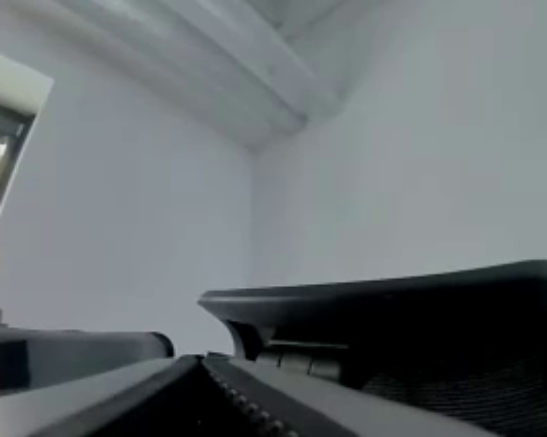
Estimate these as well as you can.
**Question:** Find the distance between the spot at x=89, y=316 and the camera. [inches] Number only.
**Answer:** 32.2

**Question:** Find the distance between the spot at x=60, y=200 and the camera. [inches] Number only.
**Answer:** 32.0

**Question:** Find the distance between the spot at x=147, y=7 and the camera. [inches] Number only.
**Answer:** 35.2

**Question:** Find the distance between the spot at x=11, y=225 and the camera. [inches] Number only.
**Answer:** 26.6

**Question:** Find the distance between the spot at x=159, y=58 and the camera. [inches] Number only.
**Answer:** 43.2

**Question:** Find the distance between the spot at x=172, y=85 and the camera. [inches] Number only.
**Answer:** 48.6

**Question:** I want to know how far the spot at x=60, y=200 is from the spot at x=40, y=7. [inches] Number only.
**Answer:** 29.4

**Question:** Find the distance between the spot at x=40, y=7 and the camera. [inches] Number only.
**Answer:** 30.5

